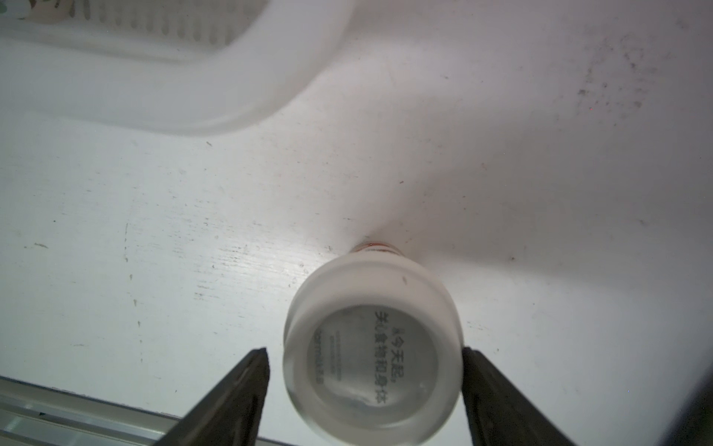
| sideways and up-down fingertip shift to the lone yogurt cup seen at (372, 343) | right: 0.2 inches, up: 0.6 inches |
